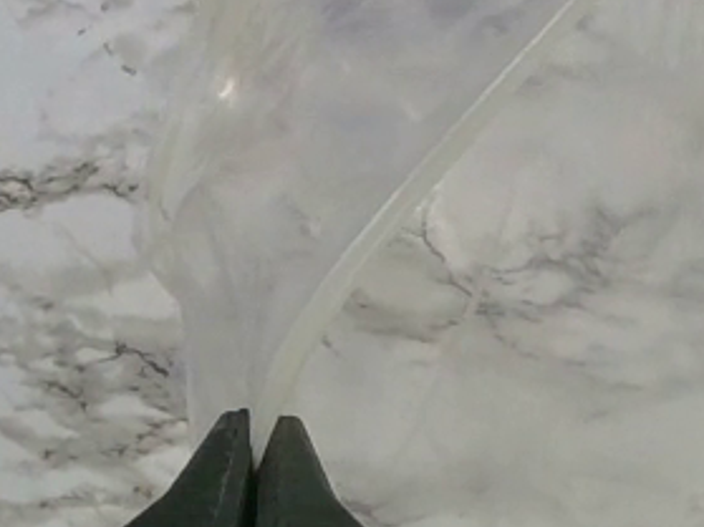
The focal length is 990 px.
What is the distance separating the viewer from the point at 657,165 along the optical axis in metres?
0.377

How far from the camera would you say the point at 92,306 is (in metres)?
0.404

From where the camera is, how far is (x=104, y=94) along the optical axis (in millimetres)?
405

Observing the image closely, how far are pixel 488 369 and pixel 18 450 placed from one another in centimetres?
19.8

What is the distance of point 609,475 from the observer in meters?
0.377

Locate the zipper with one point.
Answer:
(503, 97)

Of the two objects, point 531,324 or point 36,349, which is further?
point 36,349

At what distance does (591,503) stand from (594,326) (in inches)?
2.65

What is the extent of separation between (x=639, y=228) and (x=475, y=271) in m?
0.063

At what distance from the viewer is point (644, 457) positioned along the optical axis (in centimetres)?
37.5

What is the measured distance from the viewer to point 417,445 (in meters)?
0.386

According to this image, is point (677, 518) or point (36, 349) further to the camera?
point (36, 349)

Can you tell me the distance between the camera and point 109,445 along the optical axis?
40.2 cm

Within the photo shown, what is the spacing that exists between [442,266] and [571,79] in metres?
0.085

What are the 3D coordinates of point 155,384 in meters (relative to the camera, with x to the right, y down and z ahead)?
(-0.081, 0.050, 0.400)

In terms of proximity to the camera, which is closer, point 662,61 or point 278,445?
point 278,445

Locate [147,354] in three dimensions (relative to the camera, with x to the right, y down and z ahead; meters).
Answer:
(-0.084, 0.037, 0.401)

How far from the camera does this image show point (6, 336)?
40.9cm
